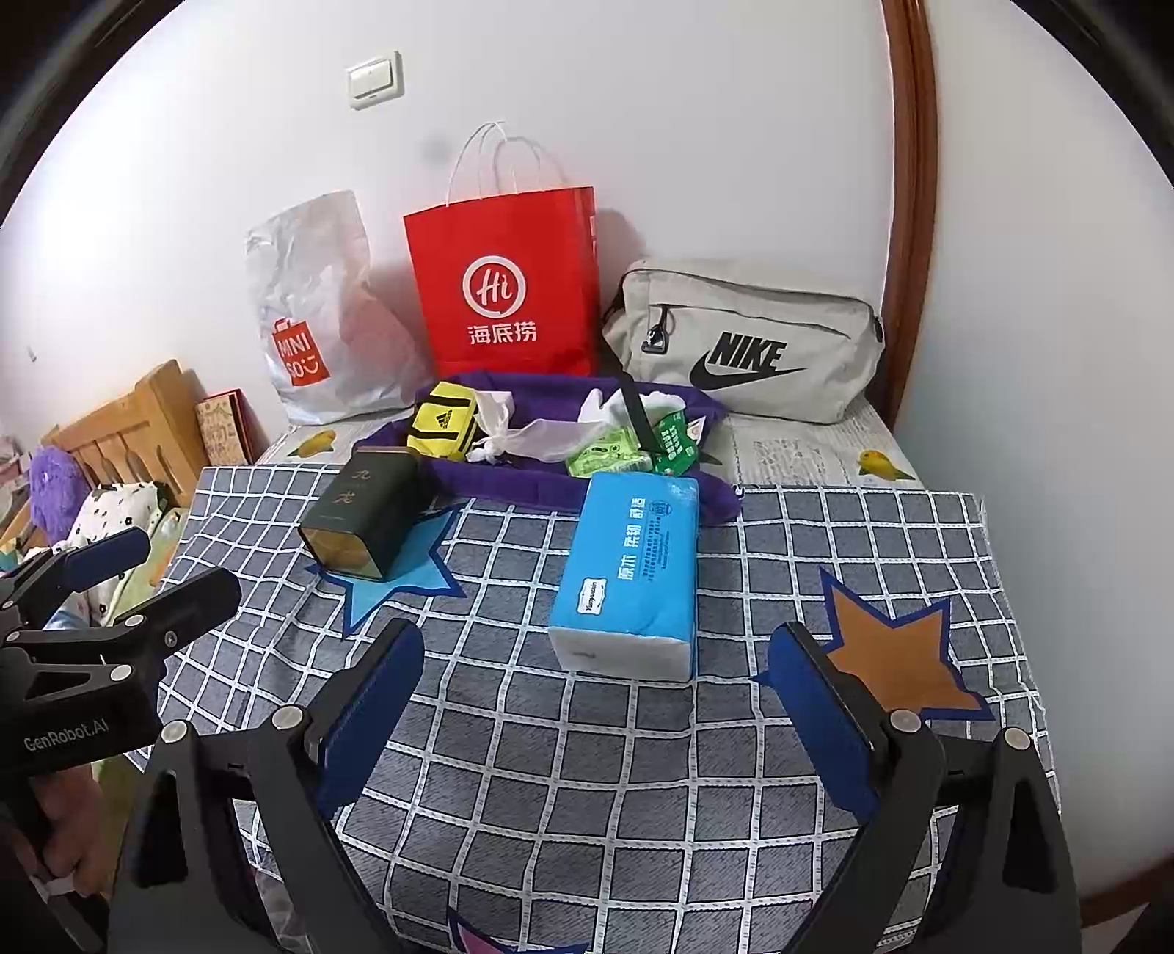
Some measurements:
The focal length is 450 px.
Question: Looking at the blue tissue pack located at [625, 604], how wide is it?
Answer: 9 centimeters

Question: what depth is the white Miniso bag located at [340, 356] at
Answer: 50 centimeters

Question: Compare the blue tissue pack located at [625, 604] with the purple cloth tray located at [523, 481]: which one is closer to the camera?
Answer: the blue tissue pack

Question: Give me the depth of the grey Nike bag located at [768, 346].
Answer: 49 centimeters

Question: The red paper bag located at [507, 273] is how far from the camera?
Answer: 50 centimeters

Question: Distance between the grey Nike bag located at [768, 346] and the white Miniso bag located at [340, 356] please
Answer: 54 centimeters

